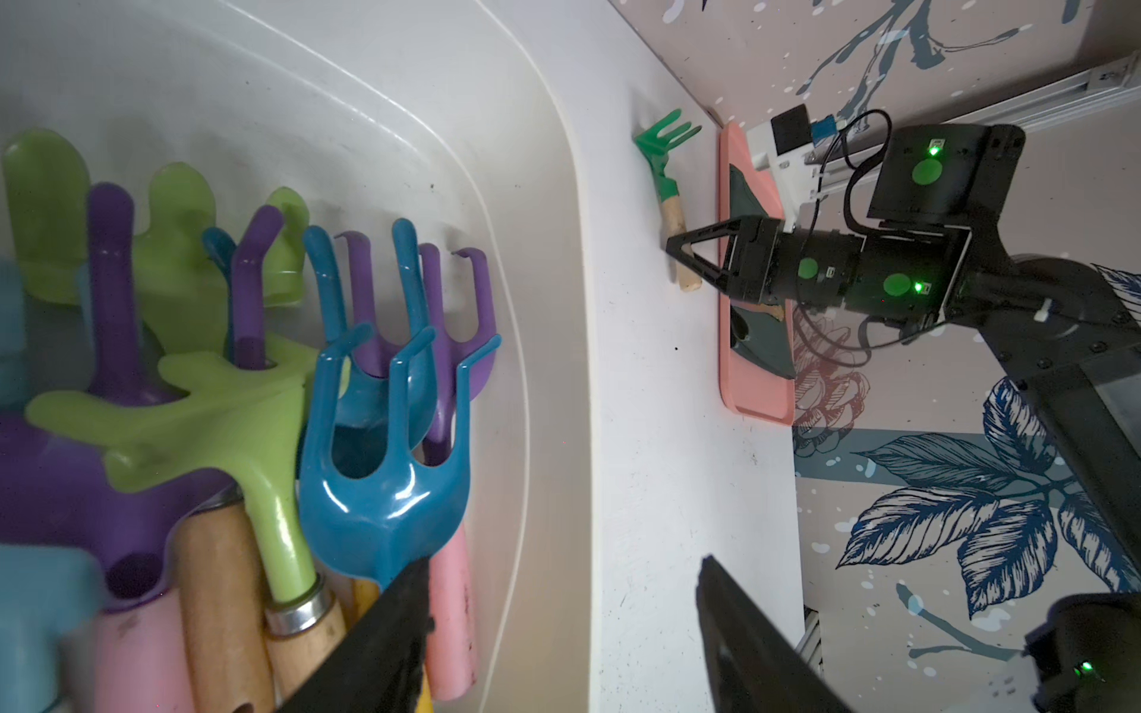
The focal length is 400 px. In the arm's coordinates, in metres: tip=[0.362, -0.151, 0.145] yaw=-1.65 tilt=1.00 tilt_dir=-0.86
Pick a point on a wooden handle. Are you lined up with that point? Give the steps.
Wooden handle: at (216, 548)
Spot straight below the gripper: (395, 517)
Error right in the image ~ -0.050 m
Error up in the image ~ -0.004 m
Image right, in the arm's axes = (cos(yaw), sin(yaw)) = (cos(-1.65), sin(-1.65)) = (-0.079, -0.997)
Image up, in the arm's axes = (-sin(yaw), cos(yaw)) = (0.997, -0.079)
Move = error right * image right + error up * image up = -0.050 * (-0.079, -0.997) + (-0.004) * (0.997, -0.079) = (0.000, 0.050) m
New position = tip + move = (0.362, -0.151) + (0.000, 0.050) = (0.362, -0.101) m
Length of the move = sqrt(0.000**2 + 0.050**2) = 0.050 m
Lined up (within 0.02 m)? 0.050 >= 0.02, so no
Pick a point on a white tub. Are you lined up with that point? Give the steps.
White tub: at (386, 107)
Spot straight below the gripper: (395, 517)
Error right in the image ~ -0.004 m
Error up in the image ~ 0.177 m
Image right, in the arm's axes = (cos(yaw), sin(yaw)) = (cos(-1.65), sin(-1.65)) = (-0.079, -0.997)
Image up, in the arm's axes = (-sin(yaw), cos(yaw)) = (0.997, -0.079)
Move = error right * image right + error up * image up = -0.004 * (-0.079, -0.997) + 0.177 * (0.997, -0.079) = (0.177, -0.010) m
New position = tip + move = (0.362, -0.151) + (0.177, -0.010) = (0.539, -0.161) m
Length of the move = sqrt(0.177**2 + (-0.010)**2) = 0.177 m
Lined up (within 0.02 m)? 0.177 >= 0.02, so no
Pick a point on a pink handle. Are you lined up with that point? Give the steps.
Pink handle: at (140, 647)
Spot straight below the gripper: (395, 517)
Error right in the image ~ -0.065 m
Error up in the image ~ -0.024 m
Image right, in the arm's axes = (cos(yaw), sin(yaw)) = (cos(-1.65), sin(-1.65)) = (-0.079, -0.997)
Image up, in the arm's axes = (-sin(yaw), cos(yaw)) = (0.997, -0.079)
Move = error right * image right + error up * image up = -0.065 * (-0.079, -0.997) + (-0.024) * (0.997, -0.079) = (-0.019, 0.067) m
New position = tip + move = (0.362, -0.151) + (-0.019, 0.067) = (0.343, -0.084) m
Length of the move = sqrt((-0.019)**2 + 0.067**2) = 0.070 m
Lined up (within 0.02 m)? 0.070 >= 0.02, so no
